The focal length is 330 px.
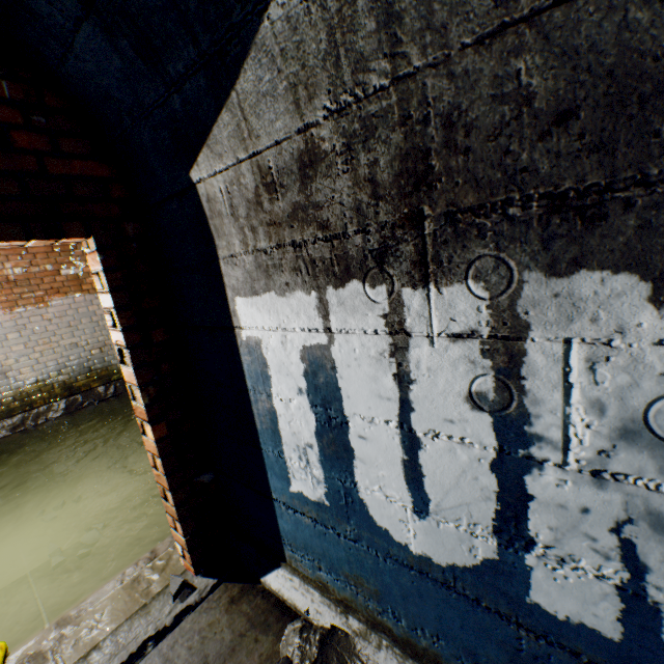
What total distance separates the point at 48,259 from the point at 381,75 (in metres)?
6.32

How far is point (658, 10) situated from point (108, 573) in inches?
148

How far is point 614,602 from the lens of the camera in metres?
0.87

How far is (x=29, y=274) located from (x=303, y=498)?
586cm

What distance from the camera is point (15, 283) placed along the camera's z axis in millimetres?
4934

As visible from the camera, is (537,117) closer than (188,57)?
Yes

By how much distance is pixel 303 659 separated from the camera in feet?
5.09

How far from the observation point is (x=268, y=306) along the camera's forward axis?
143cm

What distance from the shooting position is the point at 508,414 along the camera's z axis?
0.91m

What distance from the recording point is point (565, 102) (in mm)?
667

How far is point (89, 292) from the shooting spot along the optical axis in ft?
18.6

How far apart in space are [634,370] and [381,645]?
1628 millimetres

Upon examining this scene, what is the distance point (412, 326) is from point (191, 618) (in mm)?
2127

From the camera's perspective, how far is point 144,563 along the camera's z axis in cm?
227

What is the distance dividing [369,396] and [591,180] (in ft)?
2.81

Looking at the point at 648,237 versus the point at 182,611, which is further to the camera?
the point at 182,611

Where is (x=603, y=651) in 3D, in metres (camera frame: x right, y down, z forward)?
(0.76, 0.89, 0.93)

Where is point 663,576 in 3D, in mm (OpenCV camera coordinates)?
(787, 580, 789)

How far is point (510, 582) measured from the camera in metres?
1.05

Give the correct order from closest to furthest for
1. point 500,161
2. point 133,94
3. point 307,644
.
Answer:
point 500,161 < point 133,94 < point 307,644

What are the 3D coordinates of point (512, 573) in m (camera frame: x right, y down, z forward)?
(0.56, 0.75, 1.04)

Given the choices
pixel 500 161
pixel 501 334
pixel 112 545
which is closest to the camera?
pixel 500 161

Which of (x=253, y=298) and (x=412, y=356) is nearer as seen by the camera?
(x=412, y=356)
